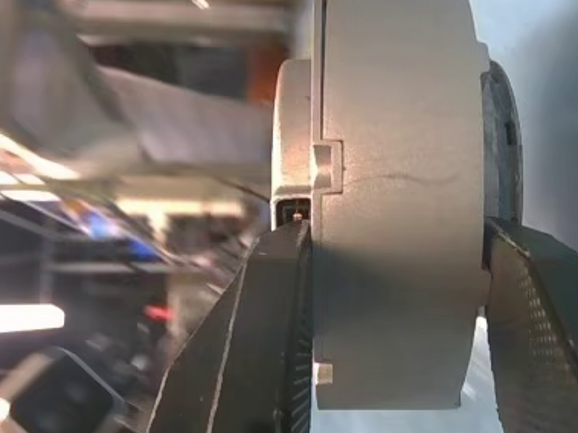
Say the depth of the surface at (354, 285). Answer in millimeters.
I'd say 91 millimeters.
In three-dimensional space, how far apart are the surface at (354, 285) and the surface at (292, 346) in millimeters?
Around 23 millimeters.
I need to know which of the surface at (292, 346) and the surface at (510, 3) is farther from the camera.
The farther one is the surface at (510, 3).
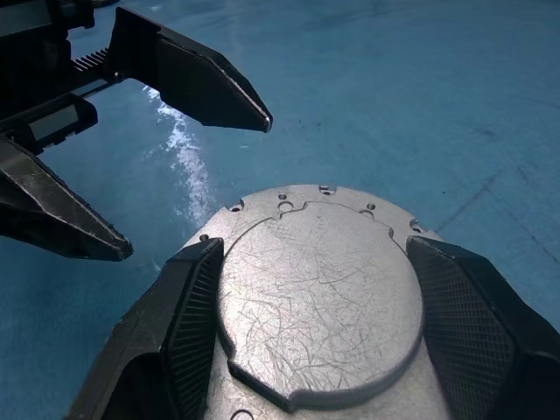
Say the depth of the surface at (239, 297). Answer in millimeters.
I'd say 88 millimeters.
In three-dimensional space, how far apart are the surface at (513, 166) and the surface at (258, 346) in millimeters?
Around 178 millimeters.
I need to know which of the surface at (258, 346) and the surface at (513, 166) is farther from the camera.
The farther one is the surface at (513, 166).
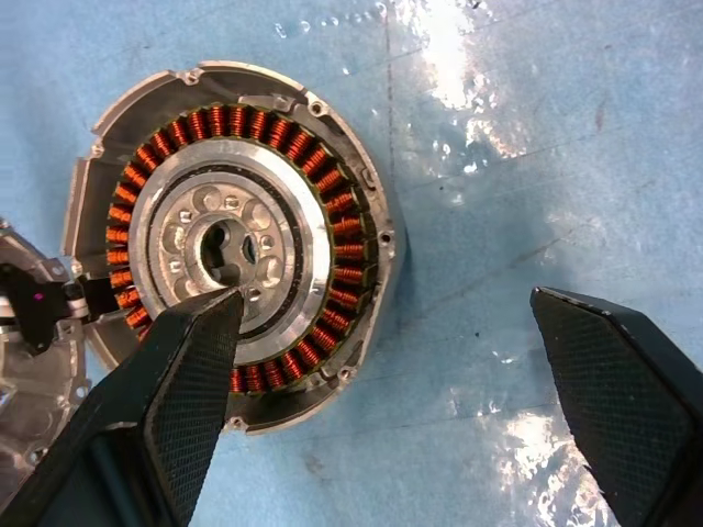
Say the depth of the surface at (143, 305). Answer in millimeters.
I'd say 128 millimeters.
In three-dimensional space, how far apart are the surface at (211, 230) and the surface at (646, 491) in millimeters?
Around 108 millimeters.
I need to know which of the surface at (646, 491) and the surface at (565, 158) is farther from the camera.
The farther one is the surface at (565, 158).
